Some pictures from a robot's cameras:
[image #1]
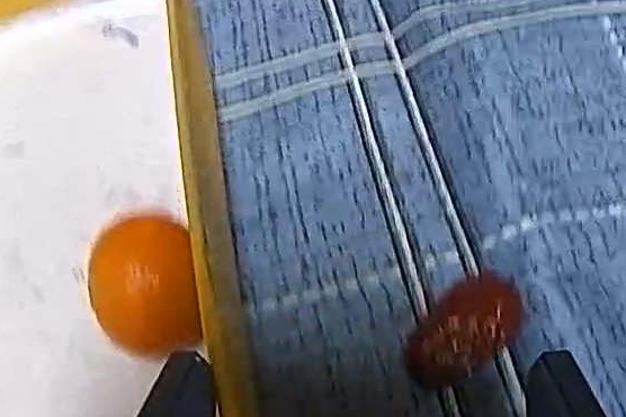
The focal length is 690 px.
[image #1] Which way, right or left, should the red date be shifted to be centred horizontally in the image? Left.
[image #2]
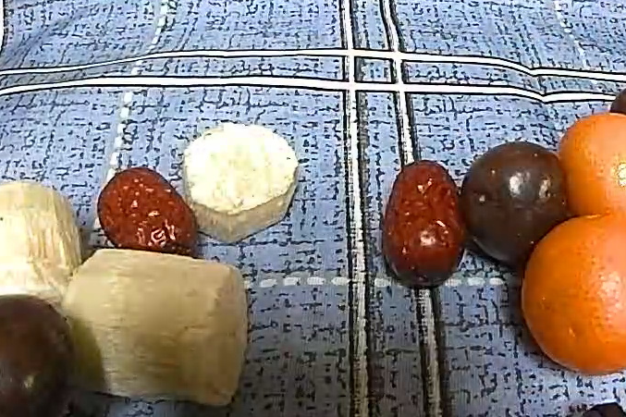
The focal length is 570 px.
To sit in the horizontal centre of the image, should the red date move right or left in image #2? Left.
